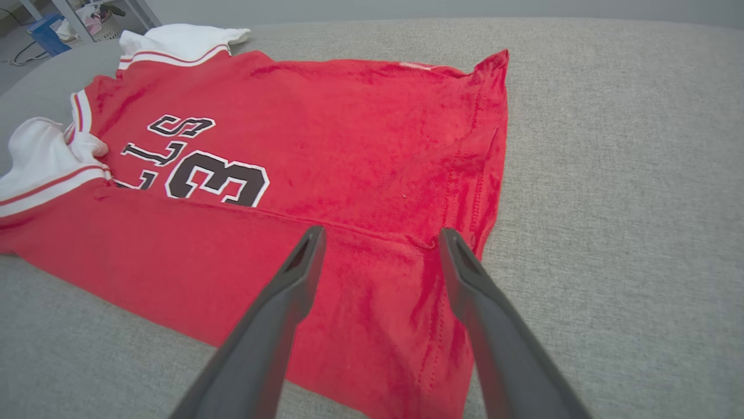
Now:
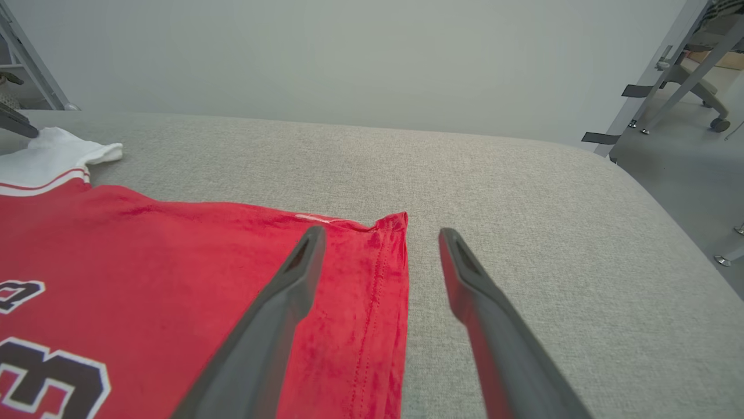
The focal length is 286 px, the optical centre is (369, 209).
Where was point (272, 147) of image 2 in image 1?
[348, 51]
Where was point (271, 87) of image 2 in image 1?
out of view
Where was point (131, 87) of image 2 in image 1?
[208, 1]
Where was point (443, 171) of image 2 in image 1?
[555, 68]
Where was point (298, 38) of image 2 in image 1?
out of view
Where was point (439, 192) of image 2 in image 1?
[548, 95]
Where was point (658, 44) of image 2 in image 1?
out of view
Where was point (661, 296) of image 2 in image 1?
out of view
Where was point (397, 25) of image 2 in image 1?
out of view
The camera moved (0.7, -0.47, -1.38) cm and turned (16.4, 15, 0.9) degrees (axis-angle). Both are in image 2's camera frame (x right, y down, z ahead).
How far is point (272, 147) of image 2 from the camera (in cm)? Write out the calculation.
In image 1: (348, 51)
Lens distortion: small
Corrected for the turn = (348, 51) rotated by (-16.4, -15, -0.9) degrees = (274, 141)
Parallax in y = 141 - 147 = -6 px, too small to triangulate
Estimated depth ≈ 31.8 cm
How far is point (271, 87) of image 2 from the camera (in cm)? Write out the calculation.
In image 1: out of view, so can't triangulate
Estimated depth ≈ 55.7 cm
